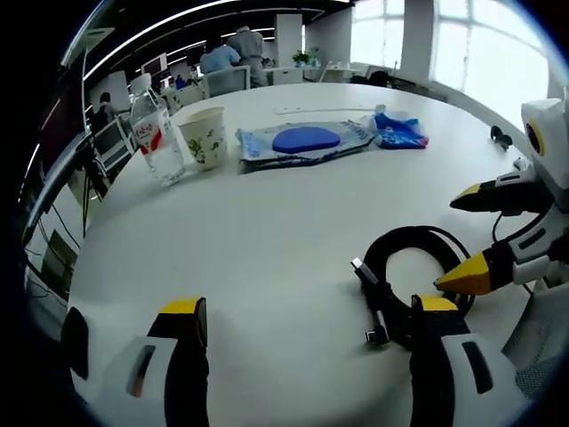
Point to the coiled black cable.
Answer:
(418, 276)

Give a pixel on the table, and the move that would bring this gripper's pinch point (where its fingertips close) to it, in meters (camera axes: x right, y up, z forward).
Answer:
(267,231), offset (-0.031, 0.039, 0.050)

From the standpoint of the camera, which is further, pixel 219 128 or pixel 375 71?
pixel 375 71

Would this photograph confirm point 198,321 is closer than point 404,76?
Yes

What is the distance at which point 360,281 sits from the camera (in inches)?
5.49

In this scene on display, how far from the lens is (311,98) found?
0.541m

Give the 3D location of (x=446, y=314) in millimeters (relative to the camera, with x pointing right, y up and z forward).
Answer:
(74, -49, 67)

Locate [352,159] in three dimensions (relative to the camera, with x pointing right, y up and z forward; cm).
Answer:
(7.2, 8.7, 25.9)

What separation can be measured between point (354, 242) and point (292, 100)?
538 mm

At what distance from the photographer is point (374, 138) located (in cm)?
28.8

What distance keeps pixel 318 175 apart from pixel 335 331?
0.177 m

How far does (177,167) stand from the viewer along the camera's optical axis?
0.229 metres

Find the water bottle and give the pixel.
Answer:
[155, 134]

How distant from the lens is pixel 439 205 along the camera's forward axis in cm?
19.5

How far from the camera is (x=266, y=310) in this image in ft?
0.411

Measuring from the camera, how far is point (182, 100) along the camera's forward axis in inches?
116.81

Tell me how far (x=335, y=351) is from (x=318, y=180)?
18.3 cm

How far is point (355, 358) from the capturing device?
9.9 centimetres

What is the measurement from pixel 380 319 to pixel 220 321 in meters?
0.115

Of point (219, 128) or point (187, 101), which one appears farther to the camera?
point (187, 101)
